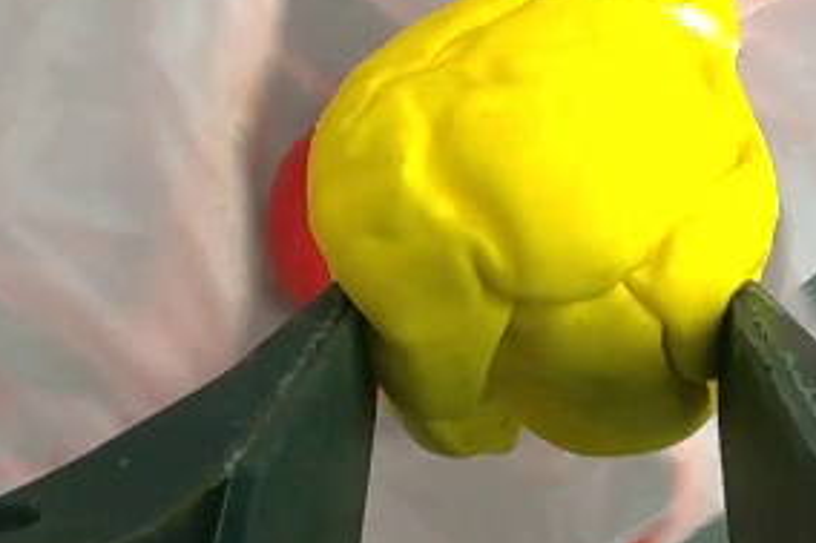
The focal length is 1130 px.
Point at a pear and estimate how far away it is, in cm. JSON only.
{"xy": [553, 196], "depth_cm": 12.1}
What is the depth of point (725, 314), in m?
0.134
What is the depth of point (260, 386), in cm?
10.6
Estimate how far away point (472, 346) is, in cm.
12.7
